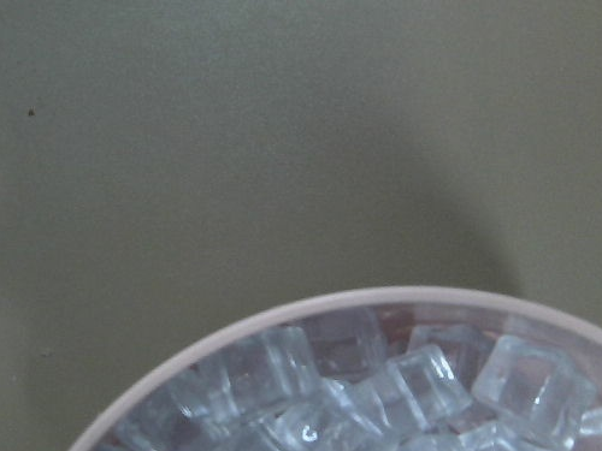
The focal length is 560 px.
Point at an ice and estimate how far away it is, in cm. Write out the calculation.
Location: (532, 383)
Opposite edges: (486, 363), (580, 414)
Apparent size = sqrt((580 - 486)^2 + (414 - 363)^2) = 107 px
Real size ≈ 3.0 cm
Depth = focal length * real size / apparent size = 560 * 3.0 / 107 = 15.7 cm
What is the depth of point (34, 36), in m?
0.217
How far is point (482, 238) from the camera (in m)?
0.222
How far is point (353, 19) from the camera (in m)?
0.217
